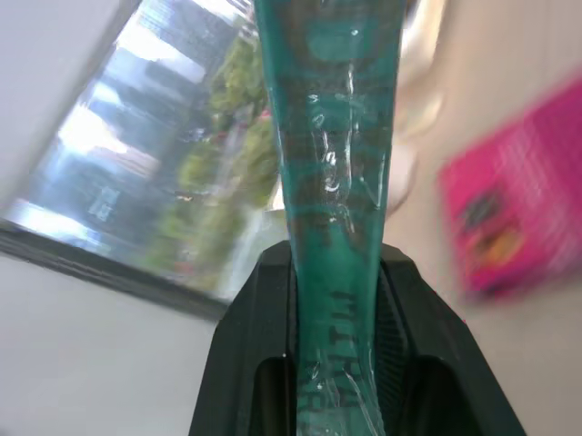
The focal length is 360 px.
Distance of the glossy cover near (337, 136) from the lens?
Somewhere near 72 mm.
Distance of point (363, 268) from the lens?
Somewhere near 73 mm.
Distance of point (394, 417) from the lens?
Somewhere near 69 mm.
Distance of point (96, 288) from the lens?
Somewhere near 668 mm.
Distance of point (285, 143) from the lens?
Somewhere near 72 mm.
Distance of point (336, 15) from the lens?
Somewhere near 69 mm.
